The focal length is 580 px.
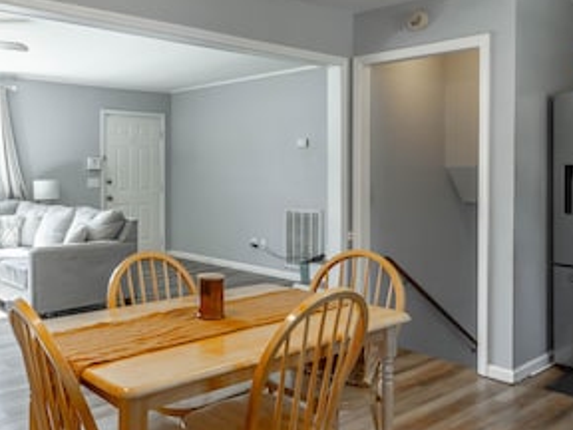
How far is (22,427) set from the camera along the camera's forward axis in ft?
9.47

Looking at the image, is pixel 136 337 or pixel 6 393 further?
pixel 6 393

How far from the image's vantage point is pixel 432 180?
5.11m

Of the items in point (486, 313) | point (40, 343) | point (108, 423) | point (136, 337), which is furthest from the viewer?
point (486, 313)

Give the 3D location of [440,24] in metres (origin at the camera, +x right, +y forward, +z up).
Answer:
(1.00, 3.99, 1.27)

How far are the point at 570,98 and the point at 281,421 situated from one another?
309 cm

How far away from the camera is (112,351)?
175cm

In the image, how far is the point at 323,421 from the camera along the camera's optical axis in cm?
183

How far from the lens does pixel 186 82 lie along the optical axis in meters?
7.77

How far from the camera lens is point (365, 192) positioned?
4.46 meters

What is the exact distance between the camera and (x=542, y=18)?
394 centimetres

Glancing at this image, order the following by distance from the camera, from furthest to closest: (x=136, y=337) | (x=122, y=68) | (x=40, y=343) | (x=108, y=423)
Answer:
(x=122, y=68), (x=108, y=423), (x=136, y=337), (x=40, y=343)

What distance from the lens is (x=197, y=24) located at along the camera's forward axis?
3.36 m

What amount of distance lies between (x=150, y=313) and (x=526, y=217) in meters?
2.63

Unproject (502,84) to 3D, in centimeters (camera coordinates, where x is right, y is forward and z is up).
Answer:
(129, 375, 81)

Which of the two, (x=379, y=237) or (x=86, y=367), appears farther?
(x=379, y=237)

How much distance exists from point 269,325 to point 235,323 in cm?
12

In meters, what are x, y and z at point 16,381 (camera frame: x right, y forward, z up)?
(-1.67, 3.48, -1.02)

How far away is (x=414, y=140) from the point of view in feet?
16.1

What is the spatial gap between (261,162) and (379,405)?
208 inches

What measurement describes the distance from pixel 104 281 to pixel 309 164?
293cm

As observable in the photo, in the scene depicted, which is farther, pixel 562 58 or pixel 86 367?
pixel 562 58

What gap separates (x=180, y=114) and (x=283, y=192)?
7.81ft
